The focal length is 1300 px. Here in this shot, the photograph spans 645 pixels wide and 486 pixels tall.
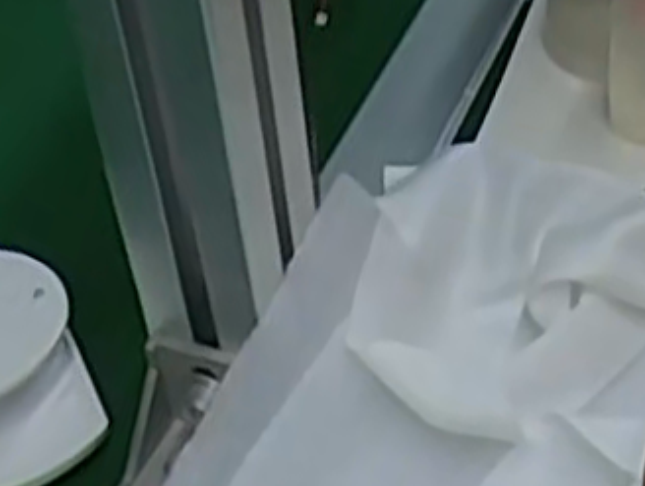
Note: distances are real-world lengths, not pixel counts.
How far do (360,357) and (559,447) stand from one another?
2.45 inches

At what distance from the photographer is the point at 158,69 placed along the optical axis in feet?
1.055

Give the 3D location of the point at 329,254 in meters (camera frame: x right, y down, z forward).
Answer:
(0.002, 0.004, 0.379)

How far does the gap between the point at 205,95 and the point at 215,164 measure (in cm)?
2.0

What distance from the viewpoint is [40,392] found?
416mm

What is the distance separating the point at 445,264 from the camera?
1.326 feet

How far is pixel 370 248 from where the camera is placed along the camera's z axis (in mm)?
391

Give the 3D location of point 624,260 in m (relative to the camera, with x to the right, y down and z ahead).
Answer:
(0.093, 0.005, 0.394)

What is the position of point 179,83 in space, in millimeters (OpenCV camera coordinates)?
(-35, -39, 322)

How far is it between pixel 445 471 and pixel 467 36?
288 millimetres

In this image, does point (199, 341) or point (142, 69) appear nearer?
point (142, 69)

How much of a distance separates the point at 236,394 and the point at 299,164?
0.217ft

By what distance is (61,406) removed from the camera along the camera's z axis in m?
0.413

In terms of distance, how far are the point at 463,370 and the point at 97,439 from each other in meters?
0.113

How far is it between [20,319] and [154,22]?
0.134 meters

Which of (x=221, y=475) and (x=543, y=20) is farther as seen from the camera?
(x=543, y=20)

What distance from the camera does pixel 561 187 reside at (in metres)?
0.439

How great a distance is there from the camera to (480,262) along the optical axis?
41.2 centimetres

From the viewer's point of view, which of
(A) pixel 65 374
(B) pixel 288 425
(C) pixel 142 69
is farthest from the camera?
(A) pixel 65 374

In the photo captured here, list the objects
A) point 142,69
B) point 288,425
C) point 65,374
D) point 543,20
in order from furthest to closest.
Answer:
1. point 543,20
2. point 65,374
3. point 288,425
4. point 142,69

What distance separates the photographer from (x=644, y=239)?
1.308 ft

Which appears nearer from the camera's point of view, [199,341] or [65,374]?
[199,341]

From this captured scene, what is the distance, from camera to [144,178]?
351 millimetres
